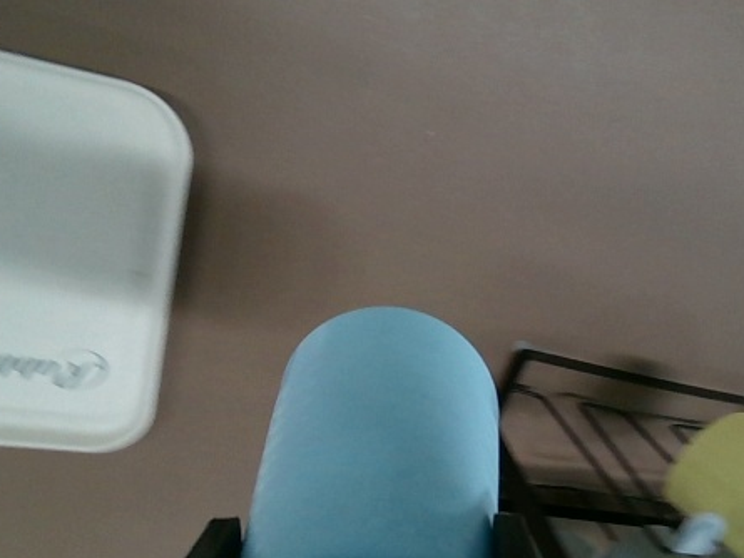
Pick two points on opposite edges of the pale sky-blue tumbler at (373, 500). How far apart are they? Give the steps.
Real size: about 5.5 cm
Opposite edges: (255, 497), (495, 505)
Size in pixels = sqrt((495 - 255)^2 + (505 - 497)^2) = 240 px
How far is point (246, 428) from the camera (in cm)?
41.6
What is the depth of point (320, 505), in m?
0.13
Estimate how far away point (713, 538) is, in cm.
34.0
